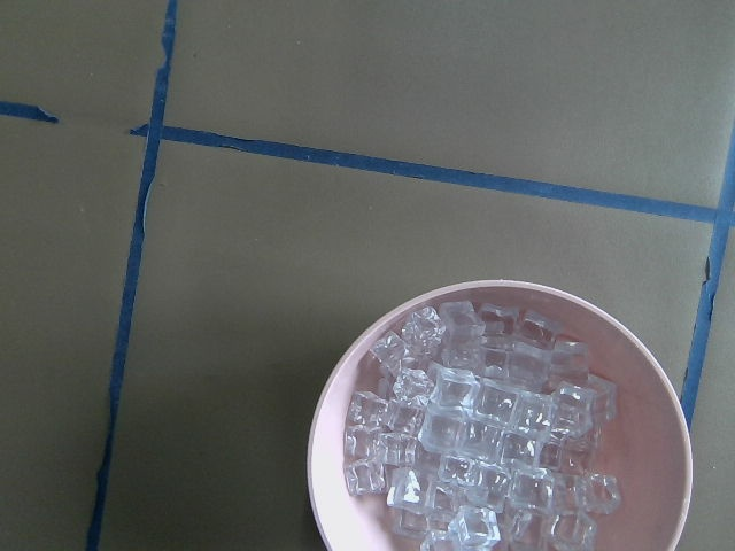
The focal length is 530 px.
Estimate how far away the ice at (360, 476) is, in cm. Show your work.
Actual span ≈ 2.4 cm
Opposite edges: (346, 478), (384, 475)
Span in pixels = √((384 − 346)² + (478 − 475)²) = 38 px
Depth = focal length × actual span / span in pixels = 530 × 2.4 / 38 = 33.5 cm
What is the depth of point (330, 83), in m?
0.38
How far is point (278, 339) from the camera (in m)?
0.39
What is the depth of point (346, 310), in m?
0.38
